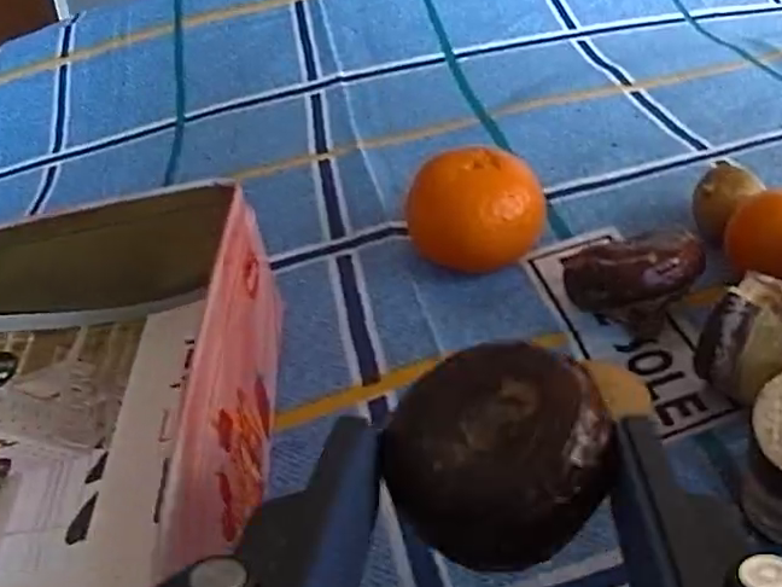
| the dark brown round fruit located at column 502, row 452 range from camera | 10.9 cm. |
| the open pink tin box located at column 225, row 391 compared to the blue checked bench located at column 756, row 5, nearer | The open pink tin box. |
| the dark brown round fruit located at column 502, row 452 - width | 3.8 cm. |
